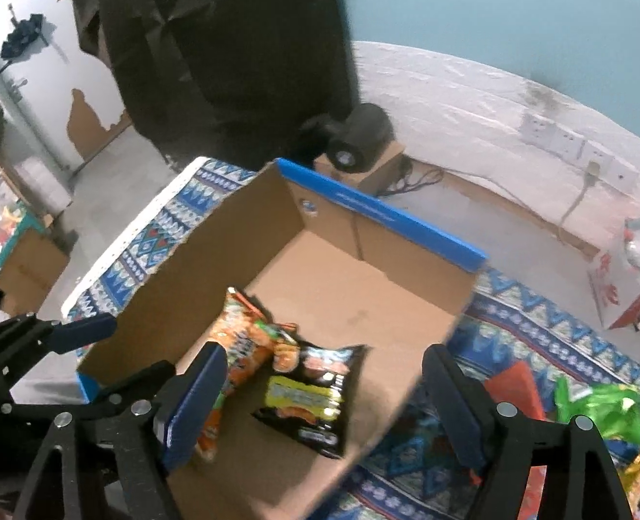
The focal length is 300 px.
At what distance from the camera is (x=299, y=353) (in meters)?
0.258

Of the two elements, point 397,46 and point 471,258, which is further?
point 397,46

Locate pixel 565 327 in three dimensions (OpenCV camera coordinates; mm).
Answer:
(258, 68, 230)

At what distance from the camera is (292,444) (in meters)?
0.243

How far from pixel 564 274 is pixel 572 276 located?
0.027 metres

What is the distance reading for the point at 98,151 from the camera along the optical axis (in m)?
1.803

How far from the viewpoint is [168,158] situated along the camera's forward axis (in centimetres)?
116.4

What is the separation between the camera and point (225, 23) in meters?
0.433

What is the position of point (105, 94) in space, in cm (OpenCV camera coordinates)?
(-168.2, -131.2, 162.2)

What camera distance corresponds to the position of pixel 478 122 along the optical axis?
0.661 metres

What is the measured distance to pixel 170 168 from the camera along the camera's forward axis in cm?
126.4

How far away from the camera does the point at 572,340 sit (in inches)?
8.73

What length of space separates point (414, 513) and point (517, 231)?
806 mm

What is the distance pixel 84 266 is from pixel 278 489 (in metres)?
1.341

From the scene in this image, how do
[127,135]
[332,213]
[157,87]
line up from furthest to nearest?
[127,135] > [157,87] > [332,213]

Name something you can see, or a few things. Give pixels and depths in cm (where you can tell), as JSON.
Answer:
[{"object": "green packet", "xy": [599, 407]}, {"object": "black bag", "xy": [317, 393], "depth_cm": 24.3}]

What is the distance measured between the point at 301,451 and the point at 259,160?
0.667 m
